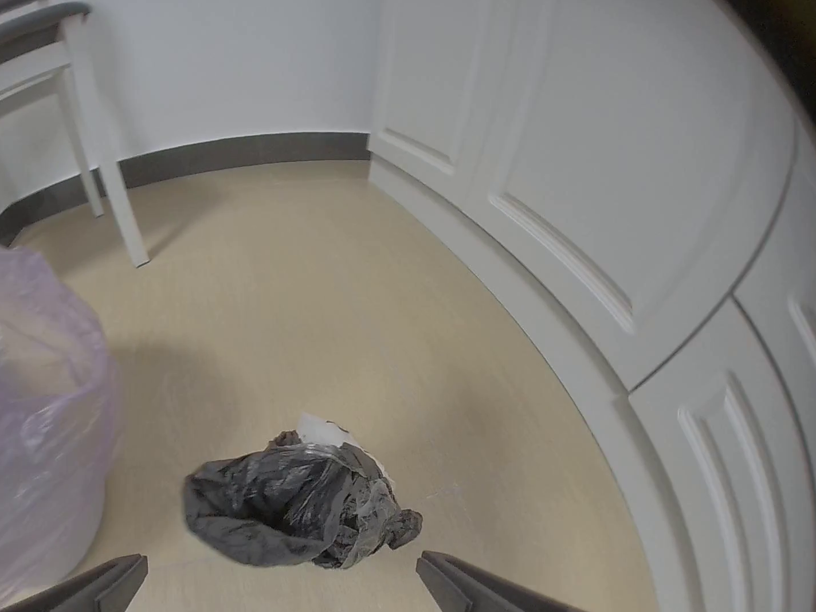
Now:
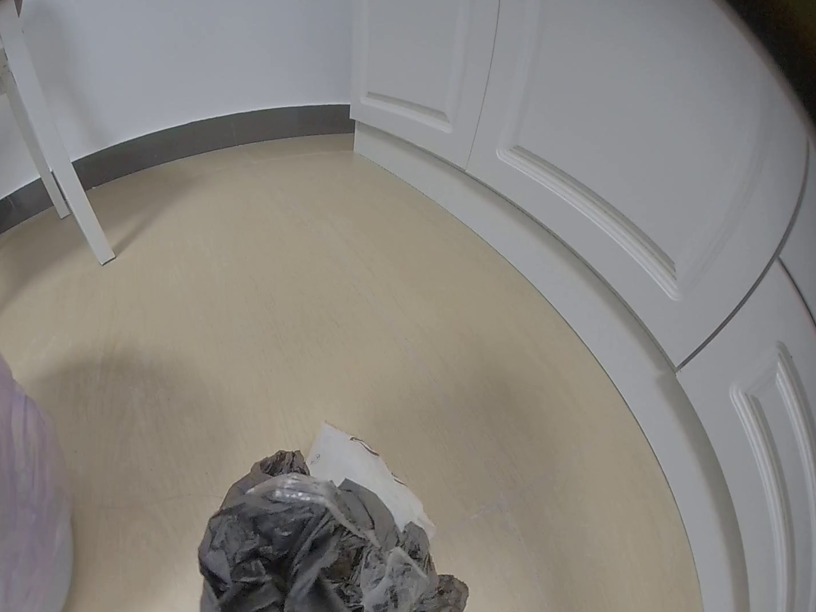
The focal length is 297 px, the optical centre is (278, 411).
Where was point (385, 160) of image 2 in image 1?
[395, 191]
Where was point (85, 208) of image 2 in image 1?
[125, 209]
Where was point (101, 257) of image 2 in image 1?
[136, 259]
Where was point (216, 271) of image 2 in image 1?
[238, 284]
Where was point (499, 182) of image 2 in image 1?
[489, 223]
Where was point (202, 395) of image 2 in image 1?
[220, 385]
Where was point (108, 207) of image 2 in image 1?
[143, 212]
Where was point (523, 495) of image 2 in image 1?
[475, 487]
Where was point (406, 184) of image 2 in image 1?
[411, 216]
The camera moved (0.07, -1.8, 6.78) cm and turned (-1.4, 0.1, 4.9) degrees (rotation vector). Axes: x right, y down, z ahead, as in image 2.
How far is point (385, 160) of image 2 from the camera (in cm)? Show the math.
Same point in image 1: (395, 191)
Lens distortion: too large to triangulate
Depth: about 50.5 cm
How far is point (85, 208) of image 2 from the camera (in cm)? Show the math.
Same point in image 1: (125, 209)
Lens distortion: too large to triangulate
Depth: about 31.9 cm
